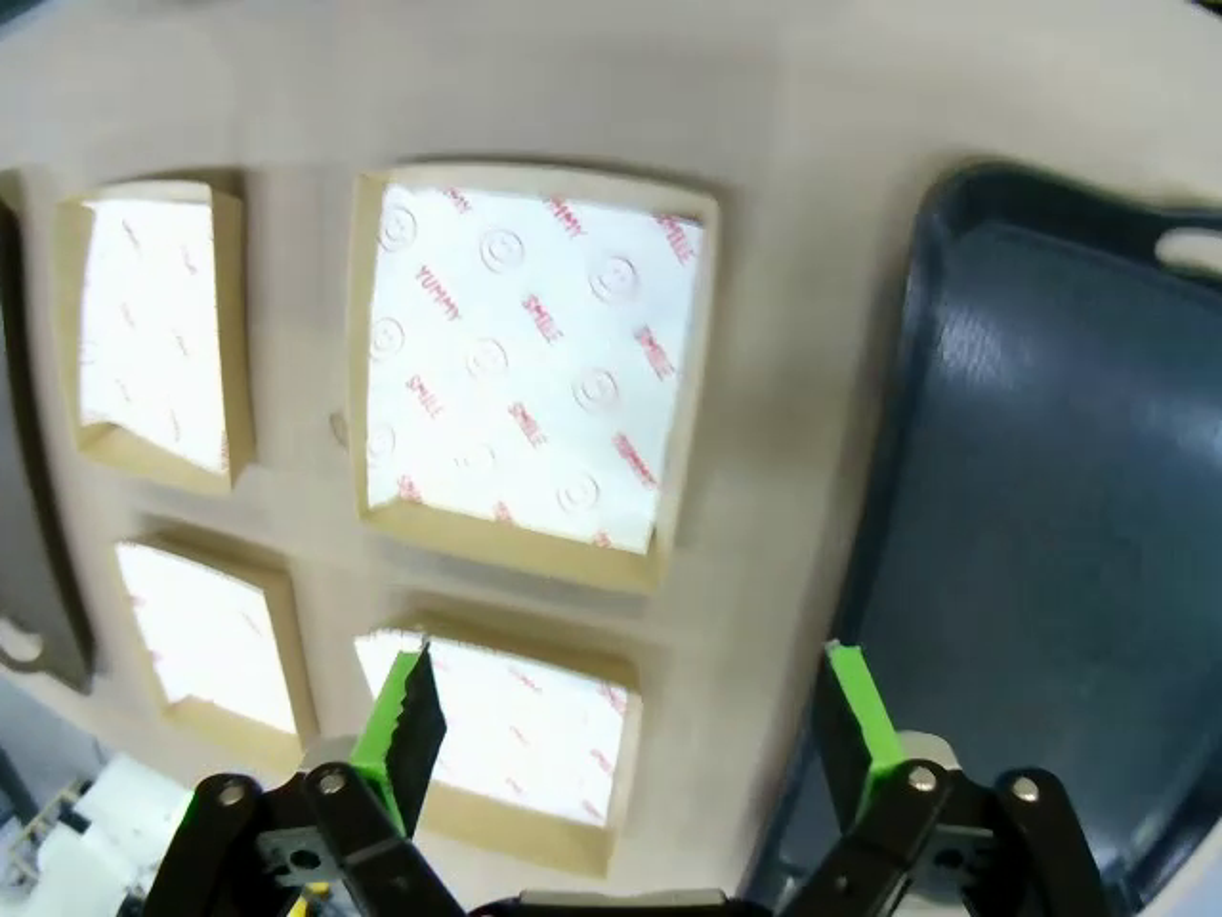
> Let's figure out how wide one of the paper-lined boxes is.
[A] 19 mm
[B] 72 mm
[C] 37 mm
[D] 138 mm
D
